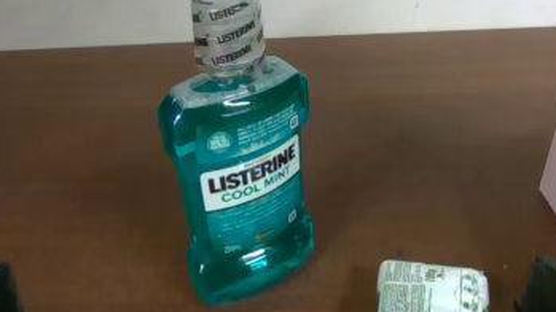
Is the gap between the fingertips and the mouthwash bottle at (233, 113) smaller than 28 cm? Reply YES or NO. -> YES.
